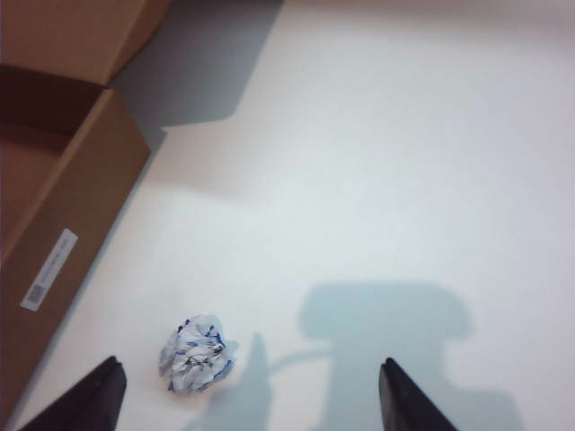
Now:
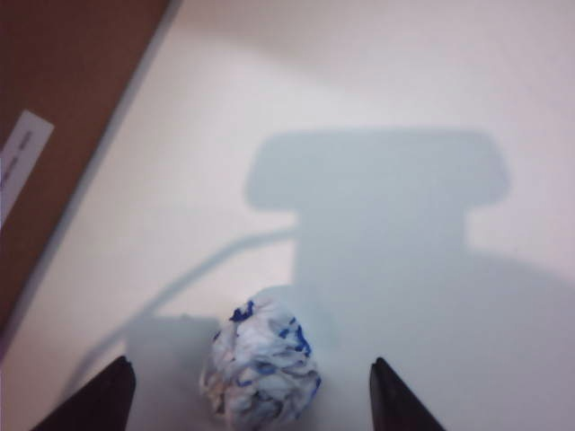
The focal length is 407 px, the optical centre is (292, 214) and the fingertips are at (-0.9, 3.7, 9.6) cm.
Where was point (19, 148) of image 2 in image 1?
[60, 248]
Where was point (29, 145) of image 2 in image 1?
[65, 247]
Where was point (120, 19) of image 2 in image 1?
[114, 180]
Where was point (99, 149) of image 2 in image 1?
[99, 253]
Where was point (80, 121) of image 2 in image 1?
[90, 235]
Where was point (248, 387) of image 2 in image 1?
[183, 356]
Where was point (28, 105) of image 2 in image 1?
[67, 225]
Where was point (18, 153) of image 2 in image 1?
[60, 251]
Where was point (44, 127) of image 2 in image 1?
[73, 238]
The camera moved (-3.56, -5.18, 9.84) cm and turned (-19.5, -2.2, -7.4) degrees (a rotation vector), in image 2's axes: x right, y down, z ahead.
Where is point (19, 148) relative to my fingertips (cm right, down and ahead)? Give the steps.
Match in image 1: (60, 248)
Lens distortion: small
With the camera's turn undone = (60, 248) rotated by (19.5, 2.2, 7.4) degrees = (78, 78)
Shift in y = 78 - 148 = -70 px
Pixels from centre = 78 - 214 = -136 px
Depth = (focal length · move down - pixels from centre · move ahead) / shift = (407 · (-5.18) - (-136) · 9.84) / (-70) = (-2108.26 - (-1338.24)) / (-70) = -770.02 / (-70) = 11.0 cm
Right of the camera = (x - centre x) · depth / focal length = (19 - 292) · 11.0 / 407 = -7.4 cm
Down from the camera = (y - centre y) · depth / focal length = (148 - 214) · 11.0 / 407 = -1.8 cm
From the fingertips = (right, down, depth) - fingertips = (-7.4, -1.8, 11.0) - (-0.9, 3.7, 9.6) = (-6.5, -5.5, 1.4) cm
Would closing now pinch that exact spot? no
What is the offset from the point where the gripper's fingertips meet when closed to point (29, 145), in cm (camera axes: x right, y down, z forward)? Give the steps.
Match in image 1: (65, 247)
Lens distortion: small
With the camera's turn undone = (65, 247) rotated by (19.5, 2.2, 7.4) degrees = (83, 77)
Shift in y = 77 - 145 = -68 px
Pixels from centre = 77 - 214 = -137 px
Depth = (focal length · move down - pixels from centre · move ahead) / shift = (407 · (-5.18) - (-137) · 9.84) / (-68) = (-2108.26 - (-1348.08)) / (-68) = -760.18 / (-68) = 11.2 cm
Right of the camera = (x - centre x) · depth / focal length = (29 - 292) · 11.2 / 407 = -7.2 cm
Down from the camera = (y - centre y) · depth / focal length = (145 - 214) · 11.2 / 407 = -1.9 cm
From the fingertips = (right, down, depth) - fingertips = (-7.2, -1.9, 11.2) - (-0.9, 3.7, 9.6) = (-6.3, -5.6, 1.6) cm
Would closing now pinch that exact spot? no
